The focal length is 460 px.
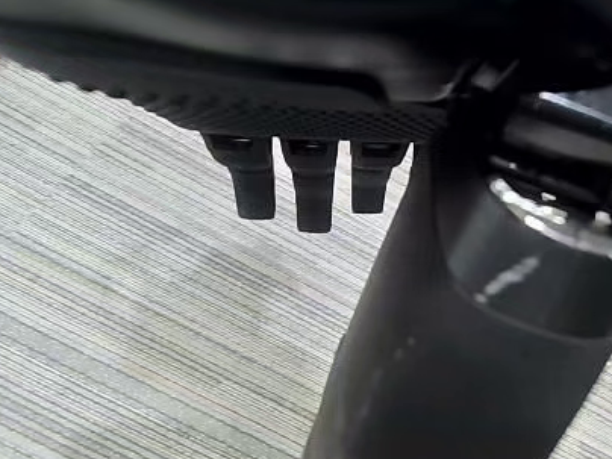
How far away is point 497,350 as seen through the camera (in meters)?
0.065

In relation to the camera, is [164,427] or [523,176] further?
[164,427]

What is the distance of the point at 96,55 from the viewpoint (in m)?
0.065

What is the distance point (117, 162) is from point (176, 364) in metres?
0.296

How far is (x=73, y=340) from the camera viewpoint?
616 millimetres

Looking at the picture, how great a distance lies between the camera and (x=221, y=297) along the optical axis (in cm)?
65.5

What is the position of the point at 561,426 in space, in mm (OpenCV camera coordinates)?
(41, 32, 70)

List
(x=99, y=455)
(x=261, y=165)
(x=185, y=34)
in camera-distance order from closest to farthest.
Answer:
(x=185, y=34), (x=261, y=165), (x=99, y=455)

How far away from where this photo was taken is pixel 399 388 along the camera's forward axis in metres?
0.078

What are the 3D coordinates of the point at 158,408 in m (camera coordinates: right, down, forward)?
(-0.176, 0.217, 0.601)

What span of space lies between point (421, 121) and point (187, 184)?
2.167 feet

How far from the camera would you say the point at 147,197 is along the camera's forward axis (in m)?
0.688

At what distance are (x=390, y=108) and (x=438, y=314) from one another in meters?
0.033

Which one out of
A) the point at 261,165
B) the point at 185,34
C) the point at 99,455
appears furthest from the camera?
the point at 99,455

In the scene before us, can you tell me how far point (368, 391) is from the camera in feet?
0.275

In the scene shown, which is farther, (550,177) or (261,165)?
(261,165)

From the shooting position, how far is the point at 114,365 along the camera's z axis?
24.11 inches

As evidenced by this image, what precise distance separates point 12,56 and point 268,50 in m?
0.035

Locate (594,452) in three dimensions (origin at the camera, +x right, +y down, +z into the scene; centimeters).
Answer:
(42.9, 33.3, 64.4)

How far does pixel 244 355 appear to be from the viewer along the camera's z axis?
635mm

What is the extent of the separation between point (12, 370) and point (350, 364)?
62.8 centimetres

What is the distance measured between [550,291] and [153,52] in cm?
6.1

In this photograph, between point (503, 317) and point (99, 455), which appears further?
point (99, 455)
